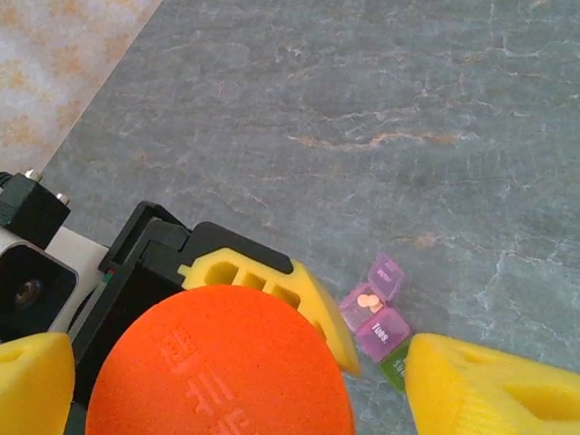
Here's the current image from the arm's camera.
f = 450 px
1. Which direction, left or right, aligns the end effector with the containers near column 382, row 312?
right
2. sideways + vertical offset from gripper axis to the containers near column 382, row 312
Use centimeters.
right: 11.9 cm and down: 18.9 cm
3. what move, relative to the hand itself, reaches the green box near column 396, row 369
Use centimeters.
right: 12.3 cm, down: 21.3 cm and forward: 18.6 cm
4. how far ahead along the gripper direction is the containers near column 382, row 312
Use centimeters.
22.4 cm
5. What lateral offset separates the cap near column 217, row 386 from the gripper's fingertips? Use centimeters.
left: 0.4 cm
